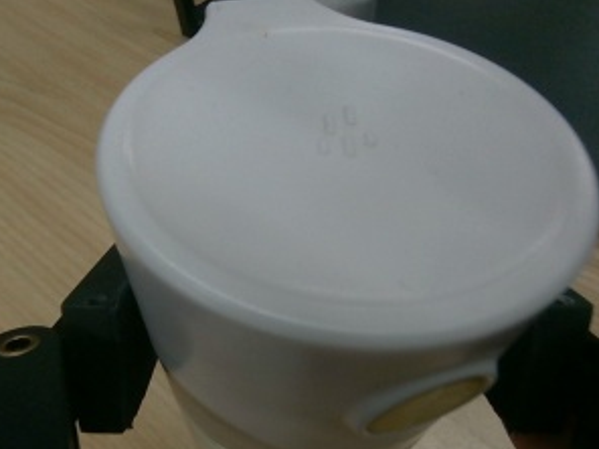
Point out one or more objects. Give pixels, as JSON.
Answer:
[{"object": "white-lidded jar", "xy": [345, 235]}]

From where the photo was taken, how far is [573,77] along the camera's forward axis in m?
0.252

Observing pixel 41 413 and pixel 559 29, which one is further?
pixel 559 29

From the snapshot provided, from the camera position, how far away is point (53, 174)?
0.229 meters

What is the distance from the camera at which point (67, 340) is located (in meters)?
0.067

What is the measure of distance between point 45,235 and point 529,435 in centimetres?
21.1

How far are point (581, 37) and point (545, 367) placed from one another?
0.273 m

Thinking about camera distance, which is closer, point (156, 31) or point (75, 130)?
point (75, 130)

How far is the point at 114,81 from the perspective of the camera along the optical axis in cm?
27.4

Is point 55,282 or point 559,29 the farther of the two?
point 559,29

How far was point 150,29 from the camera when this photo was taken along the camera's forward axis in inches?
12.09

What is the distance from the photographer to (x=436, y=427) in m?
0.160

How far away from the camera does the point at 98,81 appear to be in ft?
0.901

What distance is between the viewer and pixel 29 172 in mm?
230

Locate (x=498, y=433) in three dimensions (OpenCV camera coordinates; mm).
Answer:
(70, 74, 159)

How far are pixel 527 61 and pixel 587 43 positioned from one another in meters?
0.041

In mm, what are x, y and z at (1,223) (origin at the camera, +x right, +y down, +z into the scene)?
(-151, -1, 211)

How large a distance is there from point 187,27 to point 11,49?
0.424 ft
